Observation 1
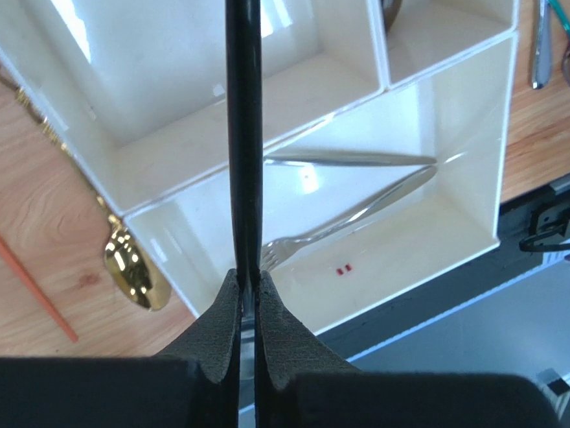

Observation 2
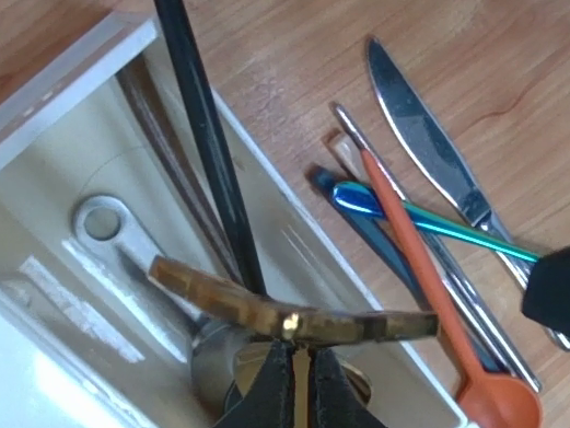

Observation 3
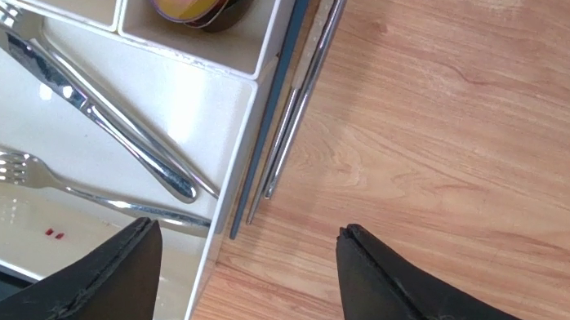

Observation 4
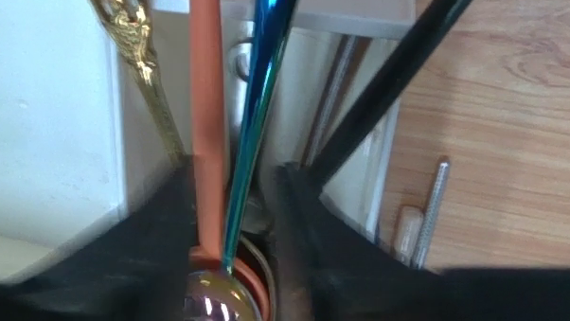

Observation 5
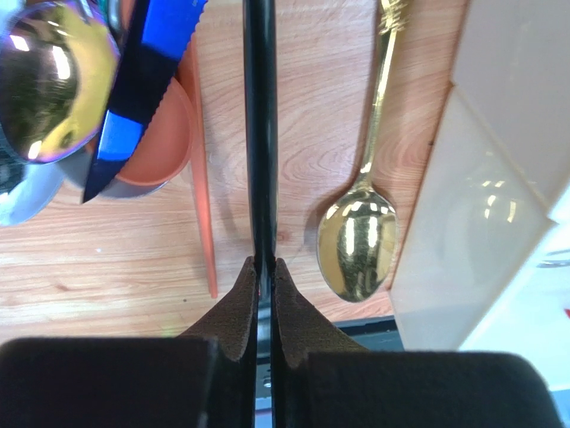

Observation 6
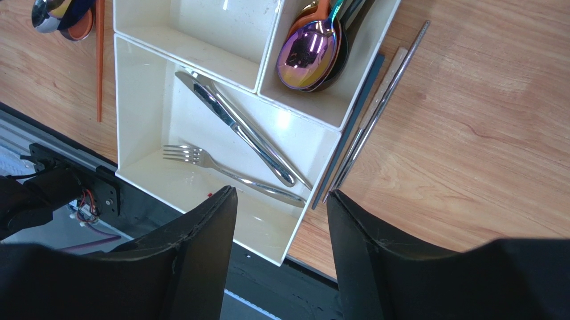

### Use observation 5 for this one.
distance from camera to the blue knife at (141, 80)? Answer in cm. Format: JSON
{"value_cm": 11.4}

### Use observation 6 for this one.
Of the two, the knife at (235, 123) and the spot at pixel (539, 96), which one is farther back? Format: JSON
{"value": "knife at (235, 123)"}

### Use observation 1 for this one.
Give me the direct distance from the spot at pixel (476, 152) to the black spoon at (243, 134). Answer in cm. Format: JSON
{"value_cm": 24.6}

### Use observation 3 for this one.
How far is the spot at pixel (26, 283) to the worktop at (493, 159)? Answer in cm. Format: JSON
{"value_cm": 37.1}

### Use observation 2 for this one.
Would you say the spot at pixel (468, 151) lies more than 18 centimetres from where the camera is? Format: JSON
{"value": true}

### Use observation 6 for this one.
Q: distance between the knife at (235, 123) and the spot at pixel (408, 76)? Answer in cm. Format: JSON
{"value_cm": 18.7}

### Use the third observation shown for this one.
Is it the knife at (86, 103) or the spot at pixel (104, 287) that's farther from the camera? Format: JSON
{"value": "knife at (86, 103)"}

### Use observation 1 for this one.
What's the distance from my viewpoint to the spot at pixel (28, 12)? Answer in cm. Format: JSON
{"value_cm": 20.0}

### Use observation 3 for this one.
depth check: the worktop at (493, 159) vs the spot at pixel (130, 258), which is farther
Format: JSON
{"value": "worktop at (493, 159)"}

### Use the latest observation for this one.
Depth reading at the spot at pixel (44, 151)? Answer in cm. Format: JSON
{"value_cm": 50.1}

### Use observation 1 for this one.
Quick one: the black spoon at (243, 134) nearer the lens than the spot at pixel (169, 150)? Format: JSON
{"value": true}

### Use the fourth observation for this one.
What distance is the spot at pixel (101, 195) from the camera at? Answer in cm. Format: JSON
{"value_cm": 27.3}

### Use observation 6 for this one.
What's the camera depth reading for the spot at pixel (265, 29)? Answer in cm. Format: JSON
{"value_cm": 27.7}

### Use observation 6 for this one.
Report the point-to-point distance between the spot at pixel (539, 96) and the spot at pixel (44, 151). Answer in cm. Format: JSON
{"value_cm": 68.2}

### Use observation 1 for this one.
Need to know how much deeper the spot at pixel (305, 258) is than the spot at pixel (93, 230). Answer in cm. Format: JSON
{"value_cm": 7.6}

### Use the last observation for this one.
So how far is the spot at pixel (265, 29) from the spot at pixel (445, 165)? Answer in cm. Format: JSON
{"value_cm": 21.7}

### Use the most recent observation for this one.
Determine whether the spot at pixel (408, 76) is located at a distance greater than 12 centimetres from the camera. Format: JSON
{"value": true}

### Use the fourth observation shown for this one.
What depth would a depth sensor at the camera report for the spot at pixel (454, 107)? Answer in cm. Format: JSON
{"value_cm": 22.4}

